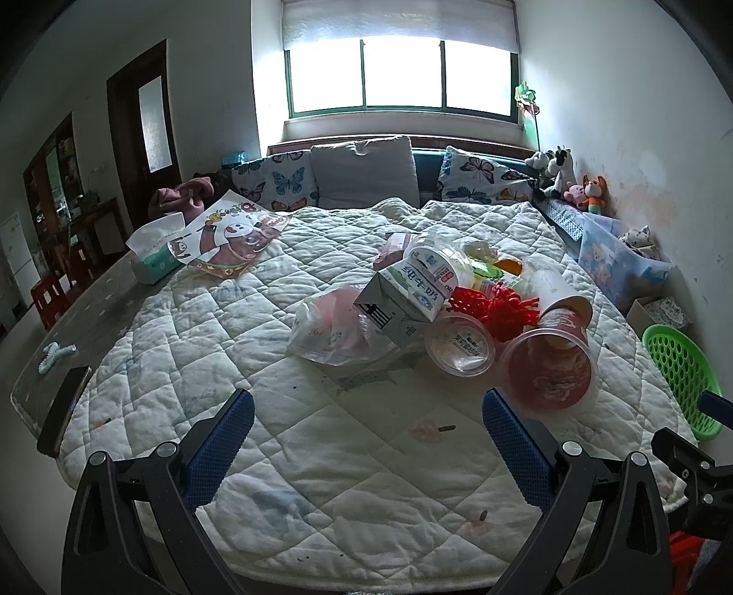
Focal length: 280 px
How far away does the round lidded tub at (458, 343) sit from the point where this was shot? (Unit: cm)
The distance between the lens and the round lidded tub at (458, 343) is 25.5 centimeters.
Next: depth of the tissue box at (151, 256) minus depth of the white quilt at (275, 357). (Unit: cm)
The offset in depth of the tissue box at (151, 256) relative to the white quilt at (275, 357) is 14.4 centimeters.
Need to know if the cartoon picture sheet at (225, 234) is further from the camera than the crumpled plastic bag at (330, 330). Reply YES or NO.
YES
